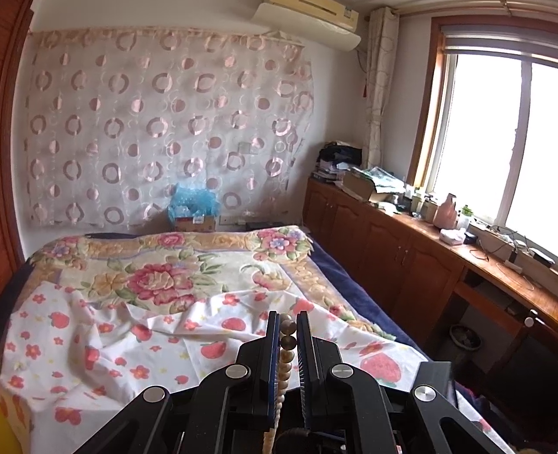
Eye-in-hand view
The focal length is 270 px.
(1) camera to the cluttered wooden cabinet worktop at 441,236 distance pls
Solution: About 1.27 meters
(2) The spot at pixel 377,102: more than 3.9 meters from the lens or not? Yes or no?
Solution: No
(3) Say whether the spot at pixel 181,201 is located less than 0.93 meters from the camera that shot this. Yes or no?
Solution: No
(4) Straight-line distance, the cluttered wooden cabinet worktop at 441,236 to the floral quilt at 168,279?
Solution: About 1.37 meters
